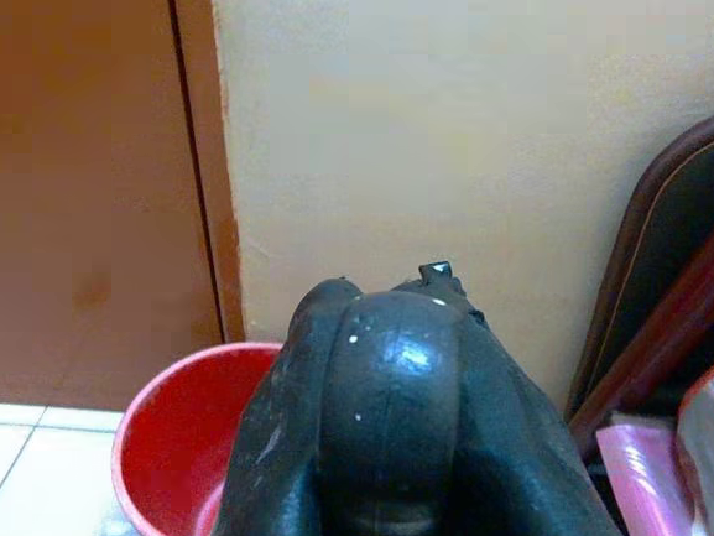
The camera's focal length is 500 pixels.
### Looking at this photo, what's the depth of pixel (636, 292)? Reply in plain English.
Estimated at 53.5 cm.

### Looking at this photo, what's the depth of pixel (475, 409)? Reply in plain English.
Estimated at 6.0 cm.

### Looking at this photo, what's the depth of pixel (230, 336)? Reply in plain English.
Estimated at 73.4 cm.

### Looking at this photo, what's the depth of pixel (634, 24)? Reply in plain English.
Estimated at 43.4 cm.

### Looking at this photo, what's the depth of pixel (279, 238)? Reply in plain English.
Estimated at 61.0 cm.

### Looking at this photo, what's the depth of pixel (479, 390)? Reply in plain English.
Estimated at 6.1 cm.

